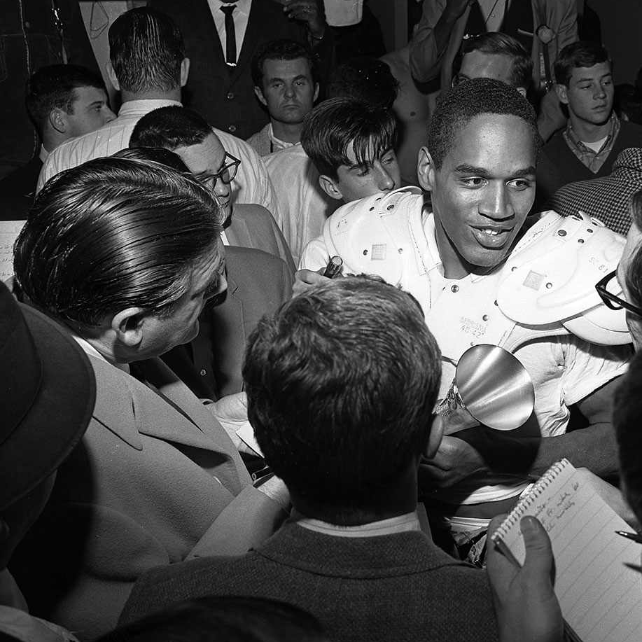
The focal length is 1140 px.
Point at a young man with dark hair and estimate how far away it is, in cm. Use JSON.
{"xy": [492, 294], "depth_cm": 159.4}
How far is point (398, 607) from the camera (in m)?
1.066
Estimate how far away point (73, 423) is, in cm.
106.1
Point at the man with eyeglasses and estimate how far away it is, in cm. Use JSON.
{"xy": [243, 255], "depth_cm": 183.9}
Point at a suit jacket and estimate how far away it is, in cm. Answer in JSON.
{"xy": [130, 499], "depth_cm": 132.9}
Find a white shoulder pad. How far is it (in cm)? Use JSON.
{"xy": [563, 278], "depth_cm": 152.6}
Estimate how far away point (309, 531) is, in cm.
110.1
